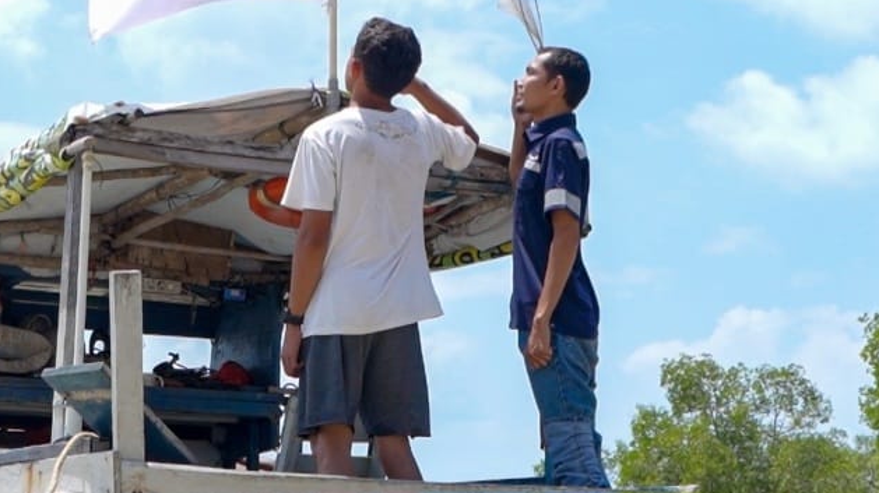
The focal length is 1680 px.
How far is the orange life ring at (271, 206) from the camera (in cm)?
764.5
